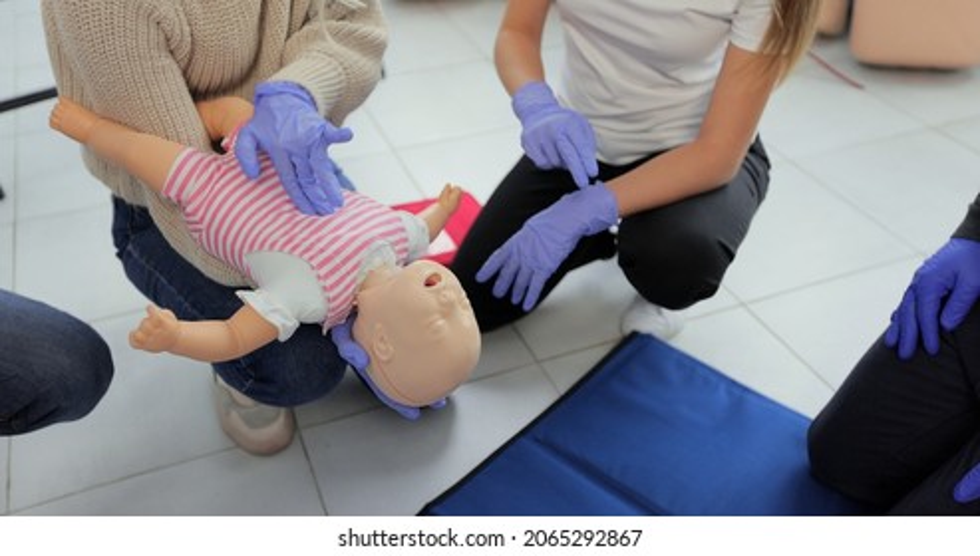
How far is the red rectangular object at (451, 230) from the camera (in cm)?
184.7
